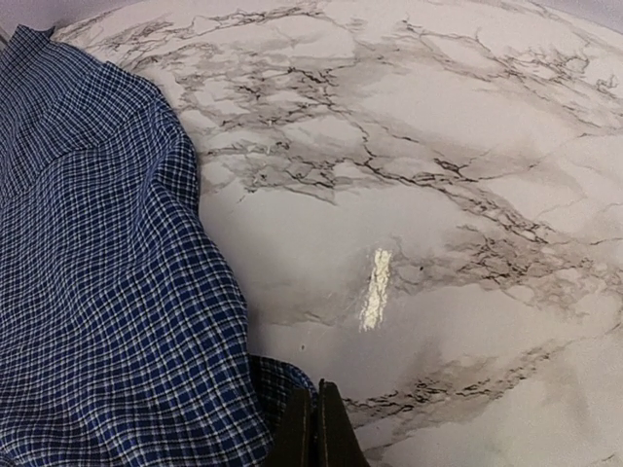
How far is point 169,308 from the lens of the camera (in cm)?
13.8

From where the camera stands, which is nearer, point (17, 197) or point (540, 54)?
point (540, 54)

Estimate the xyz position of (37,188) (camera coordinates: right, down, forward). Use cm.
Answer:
(-20.8, -3.3, 20.4)

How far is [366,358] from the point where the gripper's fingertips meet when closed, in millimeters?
48

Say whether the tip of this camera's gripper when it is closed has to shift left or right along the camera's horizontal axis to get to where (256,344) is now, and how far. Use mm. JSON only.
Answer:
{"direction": "left", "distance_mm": 22}

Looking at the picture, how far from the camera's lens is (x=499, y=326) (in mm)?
127

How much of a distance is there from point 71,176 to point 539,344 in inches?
11.47

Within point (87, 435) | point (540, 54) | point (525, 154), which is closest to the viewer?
point (87, 435)

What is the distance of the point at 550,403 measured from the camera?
0.11 meters

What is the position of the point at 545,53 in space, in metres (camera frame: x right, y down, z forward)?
(0.172, -0.126, 0.172)

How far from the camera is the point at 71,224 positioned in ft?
0.59

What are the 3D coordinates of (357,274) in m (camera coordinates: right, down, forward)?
(0.024, 0.020, 0.147)

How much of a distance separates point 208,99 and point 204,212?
0.08 m

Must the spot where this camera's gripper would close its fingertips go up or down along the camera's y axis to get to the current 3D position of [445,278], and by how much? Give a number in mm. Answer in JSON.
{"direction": "up", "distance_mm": 30}

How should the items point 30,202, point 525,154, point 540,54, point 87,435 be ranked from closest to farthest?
point 87,435, point 525,154, point 540,54, point 30,202

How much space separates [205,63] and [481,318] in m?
0.24

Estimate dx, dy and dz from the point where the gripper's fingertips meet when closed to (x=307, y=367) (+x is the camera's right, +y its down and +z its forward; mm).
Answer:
(0, 7, 44)

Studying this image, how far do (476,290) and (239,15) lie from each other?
0.26 m

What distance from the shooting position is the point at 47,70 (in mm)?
281

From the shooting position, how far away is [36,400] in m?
0.14

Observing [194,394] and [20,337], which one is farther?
[20,337]

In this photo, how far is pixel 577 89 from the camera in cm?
15.8

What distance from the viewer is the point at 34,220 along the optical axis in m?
0.19

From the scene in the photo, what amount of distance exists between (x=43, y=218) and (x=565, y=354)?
0.32 metres

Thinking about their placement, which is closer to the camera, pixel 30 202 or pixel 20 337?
pixel 20 337

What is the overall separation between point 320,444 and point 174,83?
24.0cm

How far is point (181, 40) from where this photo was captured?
0.785 feet
